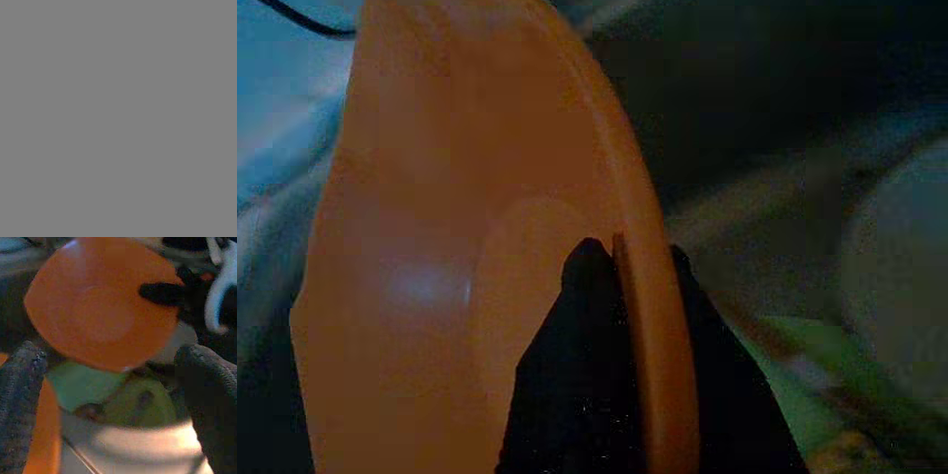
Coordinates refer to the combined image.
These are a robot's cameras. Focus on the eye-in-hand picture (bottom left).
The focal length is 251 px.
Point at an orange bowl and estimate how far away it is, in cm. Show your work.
Pixel: (98, 306)
Edge pixels: (46, 262), (167, 341)
Size in the image = √((167 − 46)² + (341 − 262)²) = 145 px
Physical size ≈ 17.5 cm
Depth = focal length × physical size ÷ size in the image = 251 × 17.5 ÷ 145 = 30.3 cm
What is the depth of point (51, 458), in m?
0.160
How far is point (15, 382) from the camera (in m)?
0.071
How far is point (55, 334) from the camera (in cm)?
29.2
